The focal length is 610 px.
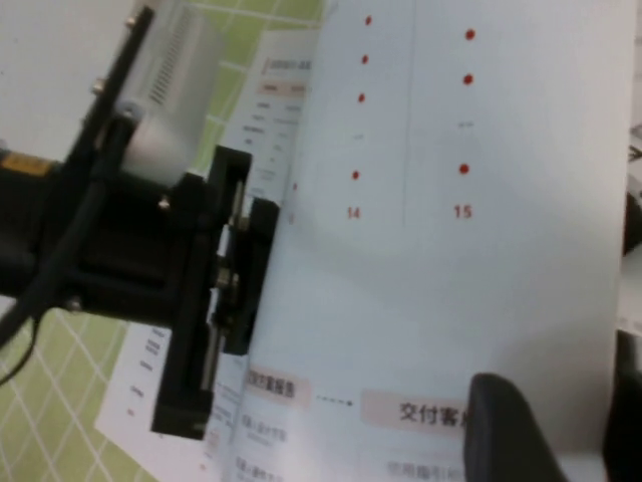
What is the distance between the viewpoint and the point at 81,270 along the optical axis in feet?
0.71

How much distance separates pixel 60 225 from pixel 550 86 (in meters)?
0.17

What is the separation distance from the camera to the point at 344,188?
0.14 m

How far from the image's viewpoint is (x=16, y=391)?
1.694 feet

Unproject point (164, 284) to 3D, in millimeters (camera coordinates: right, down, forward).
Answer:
(-57, 11, 223)

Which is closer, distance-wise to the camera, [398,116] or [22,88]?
[398,116]

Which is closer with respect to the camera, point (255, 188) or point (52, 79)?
point (255, 188)

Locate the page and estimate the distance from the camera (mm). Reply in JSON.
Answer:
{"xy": [451, 152], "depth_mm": 133}

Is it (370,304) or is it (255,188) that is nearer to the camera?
(370,304)

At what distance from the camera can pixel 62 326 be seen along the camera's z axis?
491mm

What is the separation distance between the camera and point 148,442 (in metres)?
0.38

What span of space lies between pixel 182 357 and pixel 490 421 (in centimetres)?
14.1

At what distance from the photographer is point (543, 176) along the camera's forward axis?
126 mm

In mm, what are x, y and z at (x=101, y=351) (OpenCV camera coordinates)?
(-156, 70, 441)

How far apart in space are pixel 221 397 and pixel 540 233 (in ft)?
0.82

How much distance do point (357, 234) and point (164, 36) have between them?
12.2 cm

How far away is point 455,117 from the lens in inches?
5.28

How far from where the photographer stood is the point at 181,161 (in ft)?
0.69
